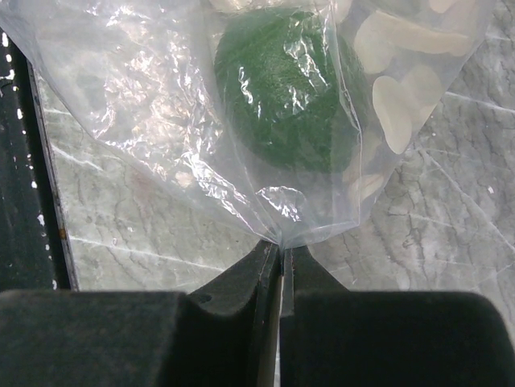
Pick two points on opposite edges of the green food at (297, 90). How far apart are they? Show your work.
Real size ≈ 7.3 cm
Endpoints: (219, 90), (364, 90)
Size in pixels = 364 − 219 = 145 px
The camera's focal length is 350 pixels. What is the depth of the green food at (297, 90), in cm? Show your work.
Depth = focal length × real size / size in pixels = 350 × 7.3 / 145 = 17.6 cm
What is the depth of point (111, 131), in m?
0.20
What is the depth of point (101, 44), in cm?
19.7
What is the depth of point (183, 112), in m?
0.18
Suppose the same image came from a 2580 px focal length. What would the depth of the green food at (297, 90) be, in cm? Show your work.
Depth = focal length × real size / size in pixels = 2580 × 7.3 / 145 = 129.9 cm
